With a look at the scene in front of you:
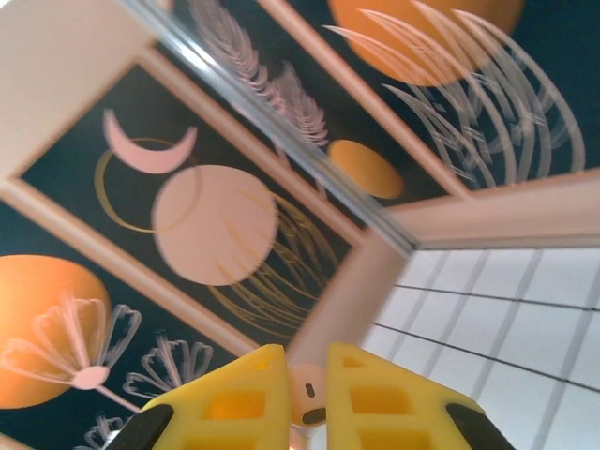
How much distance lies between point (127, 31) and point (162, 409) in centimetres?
83.9

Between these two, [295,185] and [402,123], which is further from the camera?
[295,185]

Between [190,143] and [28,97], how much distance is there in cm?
28.5

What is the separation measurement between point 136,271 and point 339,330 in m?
0.460

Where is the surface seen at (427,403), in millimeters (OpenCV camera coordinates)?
(22, 30, 63)

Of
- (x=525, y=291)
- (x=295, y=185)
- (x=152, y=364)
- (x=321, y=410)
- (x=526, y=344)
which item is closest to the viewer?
(x=321, y=410)

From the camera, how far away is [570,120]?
0.427 m

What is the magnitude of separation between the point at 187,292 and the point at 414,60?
0.572 metres

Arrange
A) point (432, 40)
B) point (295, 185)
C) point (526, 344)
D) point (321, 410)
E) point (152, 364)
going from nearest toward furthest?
point (321, 410) → point (432, 40) → point (526, 344) → point (152, 364) → point (295, 185)

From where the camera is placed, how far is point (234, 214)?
785 mm

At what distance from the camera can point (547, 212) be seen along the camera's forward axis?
57.3 cm

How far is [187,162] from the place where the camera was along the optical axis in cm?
75.2

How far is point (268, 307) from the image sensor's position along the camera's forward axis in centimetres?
80.1

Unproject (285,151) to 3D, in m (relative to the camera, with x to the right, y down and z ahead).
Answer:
(-0.032, -0.174, 0.835)

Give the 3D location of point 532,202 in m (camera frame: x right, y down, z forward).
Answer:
(0.362, -0.042, 0.573)

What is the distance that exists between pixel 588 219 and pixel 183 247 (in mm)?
688

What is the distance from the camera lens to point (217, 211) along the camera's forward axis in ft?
2.529

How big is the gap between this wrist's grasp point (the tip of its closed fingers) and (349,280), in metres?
0.797

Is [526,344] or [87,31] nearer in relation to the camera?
[526,344]

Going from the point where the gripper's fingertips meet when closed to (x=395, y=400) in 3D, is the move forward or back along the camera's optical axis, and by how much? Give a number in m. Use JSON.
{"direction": "back", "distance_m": 0.022}

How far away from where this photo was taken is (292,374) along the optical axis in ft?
0.302

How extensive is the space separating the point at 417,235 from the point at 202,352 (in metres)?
0.558

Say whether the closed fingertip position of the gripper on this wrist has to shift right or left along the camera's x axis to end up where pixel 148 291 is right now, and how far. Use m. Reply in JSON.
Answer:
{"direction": "left", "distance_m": 0.294}

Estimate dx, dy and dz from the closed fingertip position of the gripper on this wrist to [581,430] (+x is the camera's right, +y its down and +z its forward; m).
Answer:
(0.303, 0.184, 0.305)

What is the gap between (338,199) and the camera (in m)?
0.879

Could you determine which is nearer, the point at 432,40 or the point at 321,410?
the point at 321,410

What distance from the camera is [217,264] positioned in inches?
30.14
